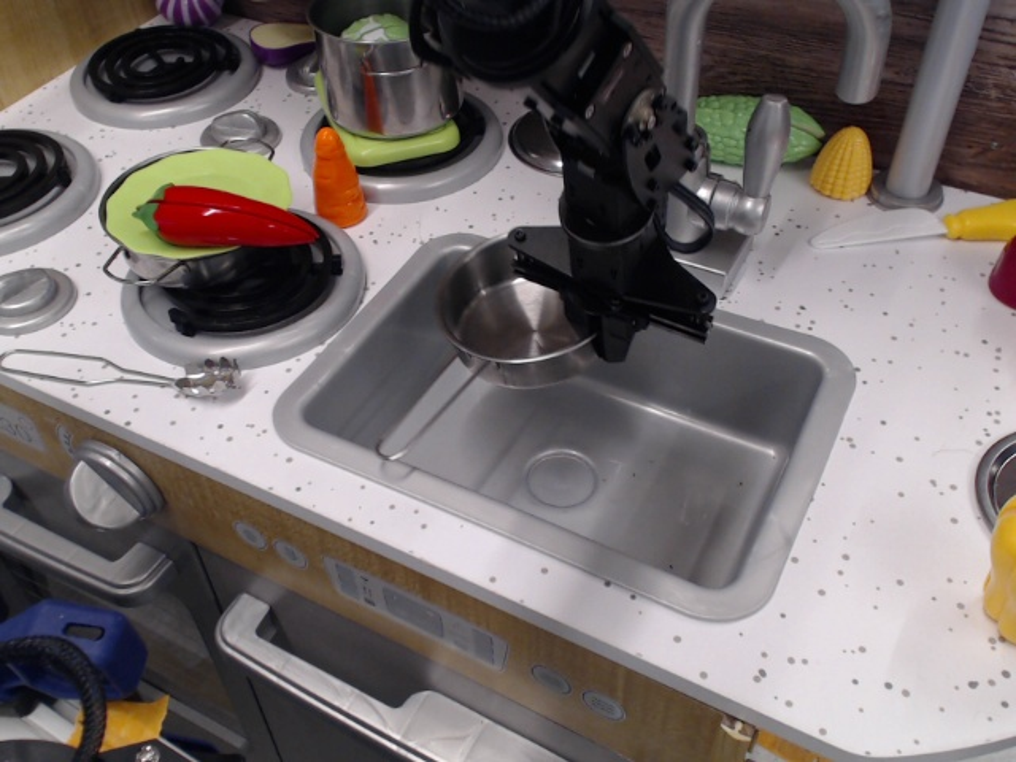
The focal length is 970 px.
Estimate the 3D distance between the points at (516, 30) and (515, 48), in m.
0.004
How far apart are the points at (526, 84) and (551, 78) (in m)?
0.008
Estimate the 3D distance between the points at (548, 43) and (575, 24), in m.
0.01
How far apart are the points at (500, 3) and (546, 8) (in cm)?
1.9
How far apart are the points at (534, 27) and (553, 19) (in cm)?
1.0
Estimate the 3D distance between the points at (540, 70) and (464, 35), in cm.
2.6
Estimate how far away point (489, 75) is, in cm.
27.7
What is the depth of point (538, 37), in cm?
25.9
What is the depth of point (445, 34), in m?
0.26
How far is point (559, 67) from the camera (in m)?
0.27
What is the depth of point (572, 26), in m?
0.27
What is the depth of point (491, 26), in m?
0.24
